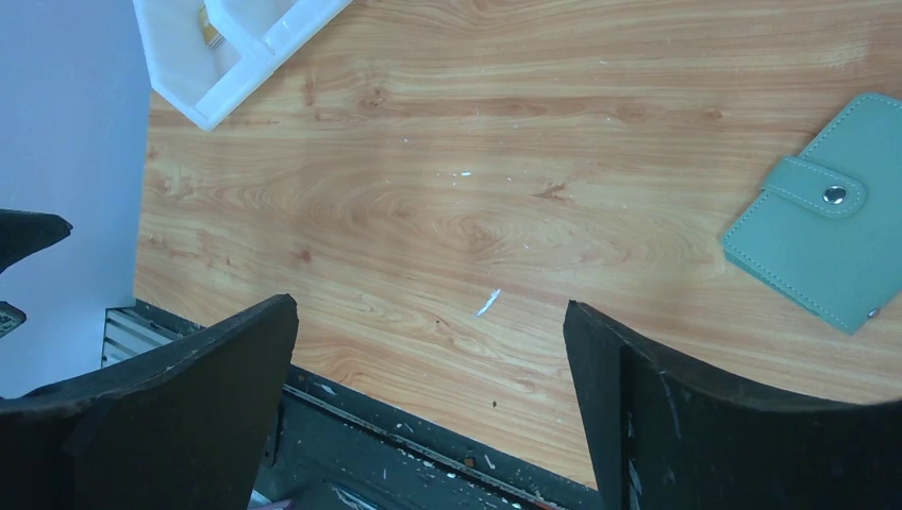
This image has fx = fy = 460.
Which direction and how far sideways to align the fingertips with the card holder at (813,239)?
Right: 8.0 inches.
How far is it, along the gripper's heading, from the fingertips to the card holder?
Around 3.1 inches.
